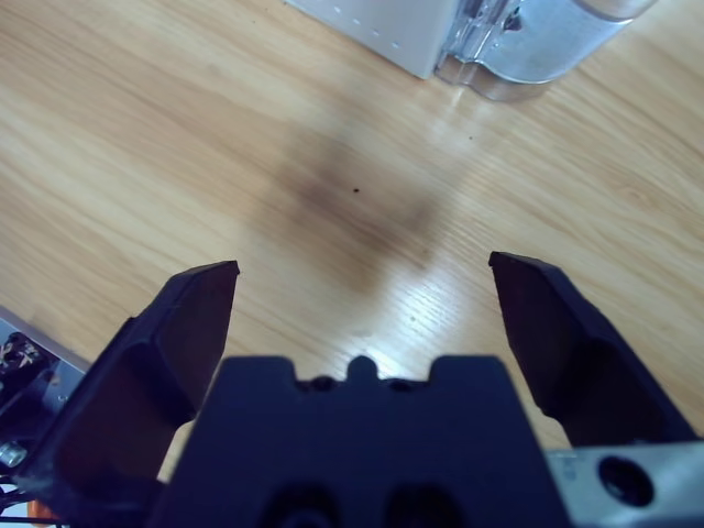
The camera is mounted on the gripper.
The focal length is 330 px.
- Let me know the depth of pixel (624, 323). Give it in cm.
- About 21 cm
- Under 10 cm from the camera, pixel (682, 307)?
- No
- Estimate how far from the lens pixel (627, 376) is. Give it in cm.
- About 6 cm
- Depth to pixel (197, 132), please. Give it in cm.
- About 20 cm
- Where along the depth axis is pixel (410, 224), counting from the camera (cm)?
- About 21 cm
